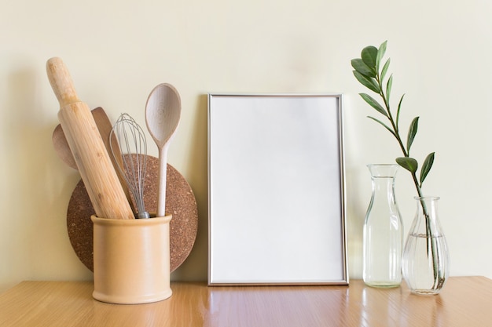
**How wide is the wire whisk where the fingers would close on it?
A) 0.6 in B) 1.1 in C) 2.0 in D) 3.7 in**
C

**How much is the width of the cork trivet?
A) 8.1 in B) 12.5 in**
A

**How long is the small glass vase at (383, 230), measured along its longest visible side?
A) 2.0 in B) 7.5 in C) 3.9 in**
B

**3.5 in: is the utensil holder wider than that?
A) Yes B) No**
A

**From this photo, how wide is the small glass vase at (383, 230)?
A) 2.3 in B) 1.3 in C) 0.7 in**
A

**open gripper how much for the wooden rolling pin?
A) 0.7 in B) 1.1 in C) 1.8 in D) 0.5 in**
C

